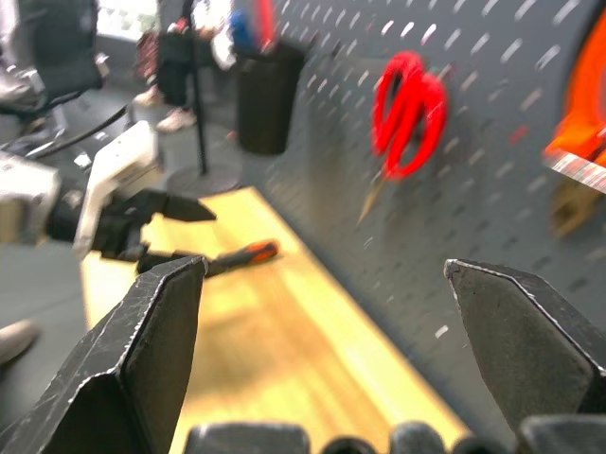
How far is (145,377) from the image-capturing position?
6.4 cm

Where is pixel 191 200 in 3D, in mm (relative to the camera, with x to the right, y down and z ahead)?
(-106, -26, 369)

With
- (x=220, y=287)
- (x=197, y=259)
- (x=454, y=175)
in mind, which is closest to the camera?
(x=197, y=259)

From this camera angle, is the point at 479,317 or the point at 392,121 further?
the point at 392,121

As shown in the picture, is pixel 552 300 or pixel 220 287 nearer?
pixel 552 300

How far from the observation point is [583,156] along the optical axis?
187 mm

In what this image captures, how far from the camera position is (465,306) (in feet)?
0.32

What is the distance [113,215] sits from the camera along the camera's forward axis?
313 millimetres

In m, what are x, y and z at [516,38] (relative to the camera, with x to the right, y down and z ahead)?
(0.129, -0.111, 0.219)

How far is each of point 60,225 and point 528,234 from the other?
1.177 feet

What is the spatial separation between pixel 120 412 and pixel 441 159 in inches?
11.09

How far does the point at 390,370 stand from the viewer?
0.38 m

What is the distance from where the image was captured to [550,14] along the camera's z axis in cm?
20.2

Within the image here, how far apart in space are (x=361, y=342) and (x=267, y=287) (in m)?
0.14

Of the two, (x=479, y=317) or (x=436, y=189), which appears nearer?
(x=479, y=317)

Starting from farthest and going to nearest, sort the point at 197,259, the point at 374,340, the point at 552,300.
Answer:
the point at 374,340
the point at 197,259
the point at 552,300

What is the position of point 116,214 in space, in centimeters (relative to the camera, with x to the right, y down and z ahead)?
(-15.5, -1.0, 31.5)

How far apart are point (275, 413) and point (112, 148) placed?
0.912ft

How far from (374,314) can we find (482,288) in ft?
1.16

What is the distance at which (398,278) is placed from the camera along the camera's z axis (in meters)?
0.38

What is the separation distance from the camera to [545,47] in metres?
0.21

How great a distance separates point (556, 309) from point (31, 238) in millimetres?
361

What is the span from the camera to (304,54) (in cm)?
36.5
